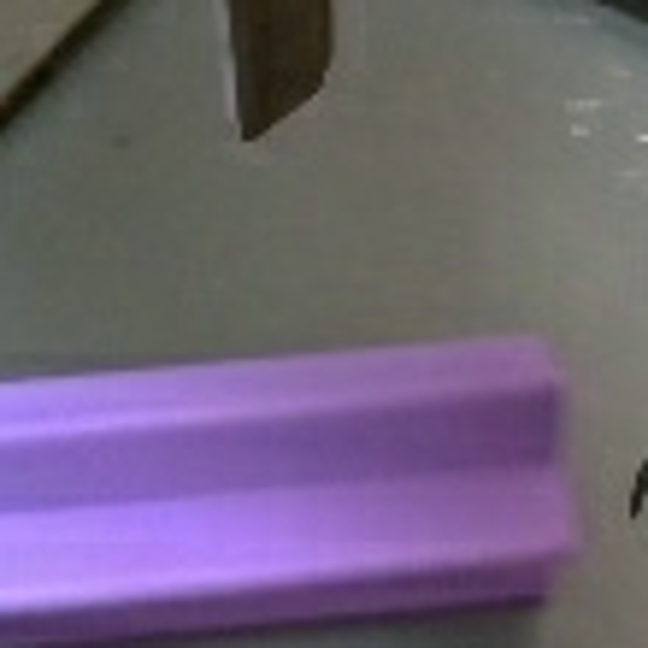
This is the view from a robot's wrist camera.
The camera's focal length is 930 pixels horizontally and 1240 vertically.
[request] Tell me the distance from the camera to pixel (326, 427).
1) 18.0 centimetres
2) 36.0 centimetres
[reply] 1) 18.0 centimetres
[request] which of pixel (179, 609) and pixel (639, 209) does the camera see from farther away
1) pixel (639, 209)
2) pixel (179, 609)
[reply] 1) pixel (639, 209)
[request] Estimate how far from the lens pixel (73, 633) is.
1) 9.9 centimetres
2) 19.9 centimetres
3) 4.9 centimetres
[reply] 2) 19.9 centimetres
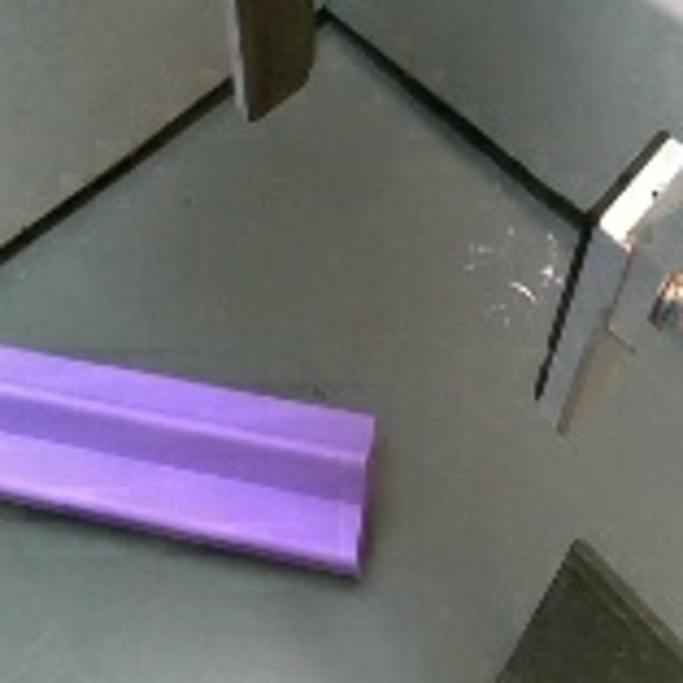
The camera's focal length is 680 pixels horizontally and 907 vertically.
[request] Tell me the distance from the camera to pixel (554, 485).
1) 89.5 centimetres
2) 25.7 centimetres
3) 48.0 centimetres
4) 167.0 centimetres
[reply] 2) 25.7 centimetres
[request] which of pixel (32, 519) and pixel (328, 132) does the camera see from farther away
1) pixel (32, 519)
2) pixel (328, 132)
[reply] 2) pixel (328, 132)
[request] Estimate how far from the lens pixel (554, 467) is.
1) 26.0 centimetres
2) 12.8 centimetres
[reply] 1) 26.0 centimetres
